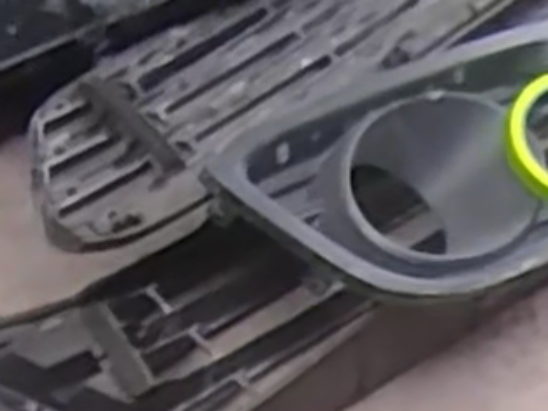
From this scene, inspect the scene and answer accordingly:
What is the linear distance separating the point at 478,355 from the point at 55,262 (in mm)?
314

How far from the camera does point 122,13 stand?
0.861 metres

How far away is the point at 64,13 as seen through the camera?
33.74 inches

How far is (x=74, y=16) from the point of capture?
858 mm

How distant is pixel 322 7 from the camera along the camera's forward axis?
0.913 metres

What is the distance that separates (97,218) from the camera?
0.726m

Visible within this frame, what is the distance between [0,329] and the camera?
77.1 centimetres

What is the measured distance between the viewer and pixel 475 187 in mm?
801

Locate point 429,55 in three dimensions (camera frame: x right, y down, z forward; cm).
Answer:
(10.7, -10.3, 82.2)

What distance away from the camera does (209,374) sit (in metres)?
0.774

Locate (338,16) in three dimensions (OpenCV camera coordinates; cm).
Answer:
(4.8, -14.3, 90.6)

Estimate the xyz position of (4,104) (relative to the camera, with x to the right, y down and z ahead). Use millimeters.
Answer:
(-199, -74, 871)

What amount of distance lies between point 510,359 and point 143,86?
32.9 cm

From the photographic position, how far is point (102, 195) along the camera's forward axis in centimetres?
74.3
